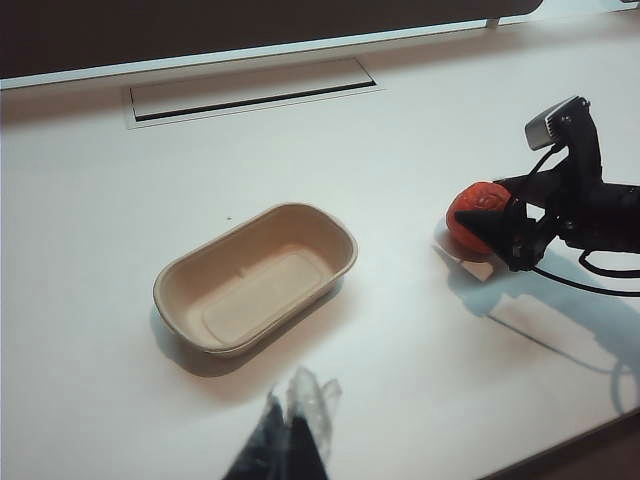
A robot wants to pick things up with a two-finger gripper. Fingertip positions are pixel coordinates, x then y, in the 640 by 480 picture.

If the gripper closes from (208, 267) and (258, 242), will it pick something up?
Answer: No

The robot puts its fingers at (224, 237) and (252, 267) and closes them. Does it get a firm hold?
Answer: Yes

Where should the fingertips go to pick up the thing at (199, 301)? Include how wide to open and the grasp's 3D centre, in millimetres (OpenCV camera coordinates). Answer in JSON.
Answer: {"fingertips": [[318, 282], [351, 305]], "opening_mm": 41, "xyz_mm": [6, 51, 437]}

